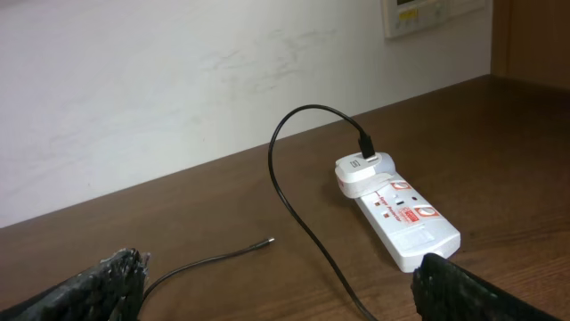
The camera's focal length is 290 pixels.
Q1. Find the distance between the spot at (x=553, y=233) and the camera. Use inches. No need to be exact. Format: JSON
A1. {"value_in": 11}

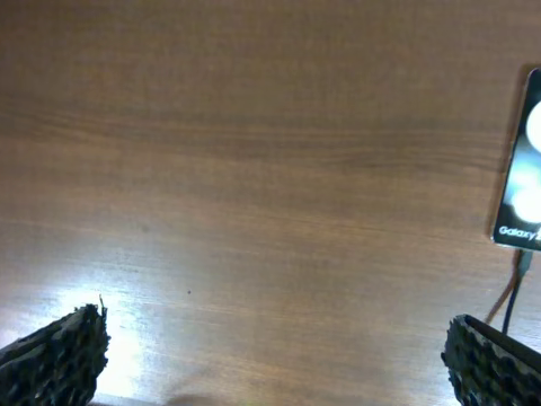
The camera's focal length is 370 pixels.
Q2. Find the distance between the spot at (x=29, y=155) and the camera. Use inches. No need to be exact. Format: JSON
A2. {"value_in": 17}

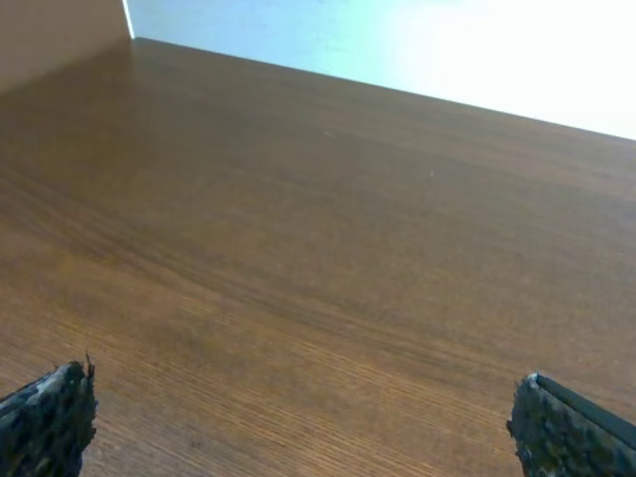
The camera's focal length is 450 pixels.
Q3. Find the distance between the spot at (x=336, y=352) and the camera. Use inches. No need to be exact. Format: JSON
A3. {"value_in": 11}

